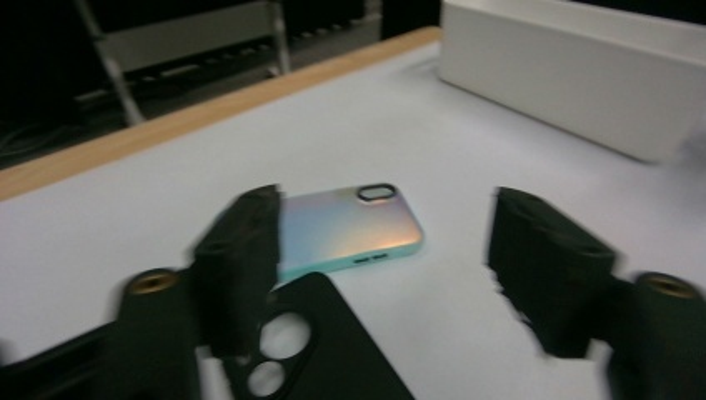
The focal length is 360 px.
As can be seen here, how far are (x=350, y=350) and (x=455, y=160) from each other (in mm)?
210

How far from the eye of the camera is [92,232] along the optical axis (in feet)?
0.895

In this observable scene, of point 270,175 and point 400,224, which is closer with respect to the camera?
point 400,224

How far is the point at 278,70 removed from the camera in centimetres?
185.7

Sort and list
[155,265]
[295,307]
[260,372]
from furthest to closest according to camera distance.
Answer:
1. [155,265]
2. [295,307]
3. [260,372]

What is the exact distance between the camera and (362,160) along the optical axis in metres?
0.337

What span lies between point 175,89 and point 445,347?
6.647 feet

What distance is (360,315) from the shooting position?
0.218 m

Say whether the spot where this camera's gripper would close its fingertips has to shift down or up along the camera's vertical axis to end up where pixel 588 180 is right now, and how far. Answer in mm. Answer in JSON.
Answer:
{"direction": "up", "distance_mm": 23}

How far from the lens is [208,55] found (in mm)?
2008

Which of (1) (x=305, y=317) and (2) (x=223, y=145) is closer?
(1) (x=305, y=317)

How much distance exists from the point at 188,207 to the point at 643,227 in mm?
355

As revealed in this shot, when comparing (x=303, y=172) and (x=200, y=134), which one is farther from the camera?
(x=200, y=134)

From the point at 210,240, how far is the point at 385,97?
0.390 metres

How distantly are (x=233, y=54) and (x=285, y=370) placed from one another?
222.7 cm

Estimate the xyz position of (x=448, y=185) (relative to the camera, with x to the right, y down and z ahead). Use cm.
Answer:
(8.3, -1.2, 31.0)

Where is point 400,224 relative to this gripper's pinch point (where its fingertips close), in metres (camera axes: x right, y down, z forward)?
(0.025, 0.011, 0.151)

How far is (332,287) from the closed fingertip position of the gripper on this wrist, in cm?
12.0

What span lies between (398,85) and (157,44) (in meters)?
1.407

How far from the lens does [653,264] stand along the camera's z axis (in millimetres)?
246

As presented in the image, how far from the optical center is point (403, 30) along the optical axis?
142.3 cm

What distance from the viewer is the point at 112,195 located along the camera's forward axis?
30.4 centimetres

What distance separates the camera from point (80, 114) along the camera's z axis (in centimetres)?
136.8

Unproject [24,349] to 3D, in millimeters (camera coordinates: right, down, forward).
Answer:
(-187, 85, 205)

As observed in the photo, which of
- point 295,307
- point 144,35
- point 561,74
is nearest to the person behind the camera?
point 295,307

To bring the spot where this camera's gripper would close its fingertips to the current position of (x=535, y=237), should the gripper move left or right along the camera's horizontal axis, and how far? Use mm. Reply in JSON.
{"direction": "right", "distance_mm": 29}

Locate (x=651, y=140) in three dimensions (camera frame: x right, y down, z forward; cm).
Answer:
(26.3, -5.2, 31.4)
